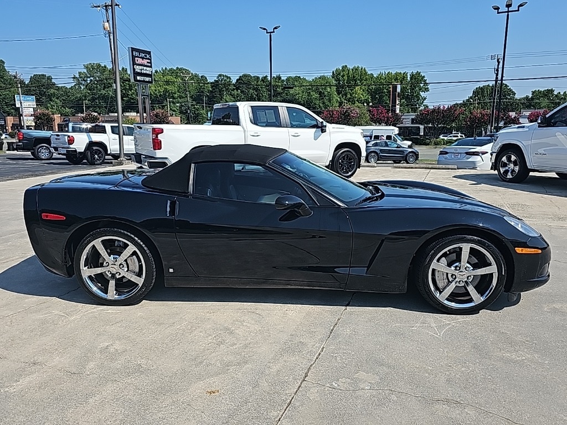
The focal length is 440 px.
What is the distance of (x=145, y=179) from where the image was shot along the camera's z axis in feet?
12.8

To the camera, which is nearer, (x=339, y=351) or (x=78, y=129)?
(x=339, y=351)

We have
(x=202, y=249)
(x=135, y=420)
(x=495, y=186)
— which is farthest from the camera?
(x=495, y=186)

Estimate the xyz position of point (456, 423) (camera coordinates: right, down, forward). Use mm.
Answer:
(877, 1071, 2227)

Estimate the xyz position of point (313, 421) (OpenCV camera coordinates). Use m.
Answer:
(0.15, 1.07, 2.25)

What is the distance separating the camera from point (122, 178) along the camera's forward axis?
4172 millimetres

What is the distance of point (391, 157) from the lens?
965 inches

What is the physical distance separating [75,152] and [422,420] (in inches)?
727

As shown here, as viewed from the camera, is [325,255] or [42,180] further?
[42,180]

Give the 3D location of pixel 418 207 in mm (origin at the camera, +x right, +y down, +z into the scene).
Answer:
(1080, -38, 3518)

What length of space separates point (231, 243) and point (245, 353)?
0.93 metres

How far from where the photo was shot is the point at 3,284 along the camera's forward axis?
426cm

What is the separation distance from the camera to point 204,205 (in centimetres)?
358

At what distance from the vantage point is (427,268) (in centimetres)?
343

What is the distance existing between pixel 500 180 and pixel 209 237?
31.7 feet

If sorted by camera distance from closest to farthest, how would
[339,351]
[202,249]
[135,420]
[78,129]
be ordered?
[135,420] < [339,351] < [202,249] < [78,129]

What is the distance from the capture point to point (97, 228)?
367 cm

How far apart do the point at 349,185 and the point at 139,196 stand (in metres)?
1.88

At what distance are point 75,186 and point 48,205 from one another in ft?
0.88

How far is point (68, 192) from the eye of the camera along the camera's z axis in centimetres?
377

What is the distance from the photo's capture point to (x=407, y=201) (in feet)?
12.2

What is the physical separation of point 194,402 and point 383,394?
1.06 metres

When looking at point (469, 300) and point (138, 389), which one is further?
point (469, 300)
